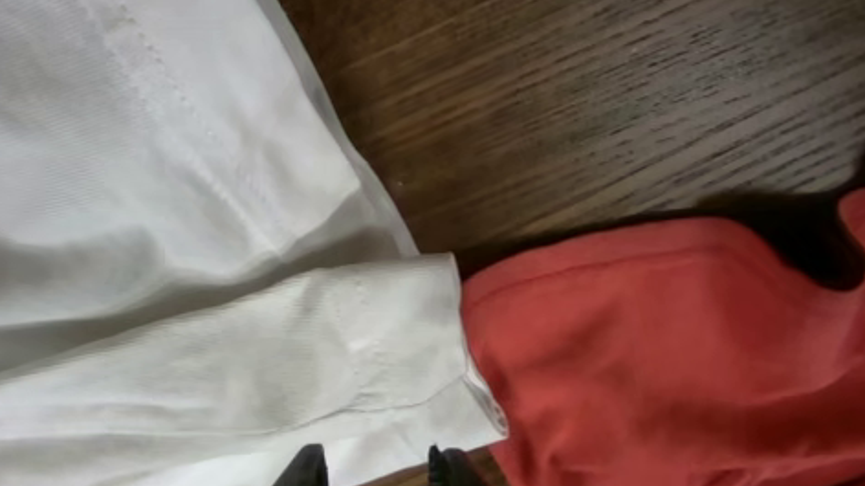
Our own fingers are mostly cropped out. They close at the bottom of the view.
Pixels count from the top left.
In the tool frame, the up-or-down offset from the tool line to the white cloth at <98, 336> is 0.2 cm up.
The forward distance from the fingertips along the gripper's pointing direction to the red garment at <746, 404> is 8.2 cm.
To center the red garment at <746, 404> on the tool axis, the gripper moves 11.4 cm right and 5.1 cm down.
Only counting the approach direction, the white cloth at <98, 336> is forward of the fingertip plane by 3.6 cm.
